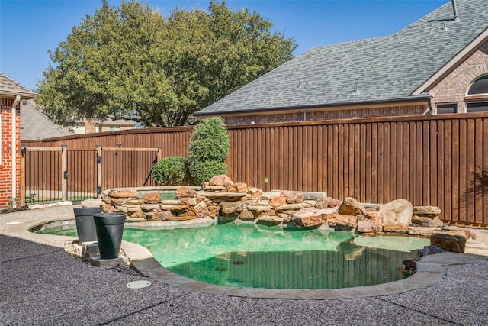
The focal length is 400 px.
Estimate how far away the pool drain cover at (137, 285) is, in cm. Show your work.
Endpoints: (125, 286), (151, 282)
True span ≈ 26.5 cm
Span in pixels = √((151 − 125)² + (286 − 282)²) = 26 px
Depth = focal length × true span / span in pixels = 400 × 26.5 / 26 = 407.7 cm
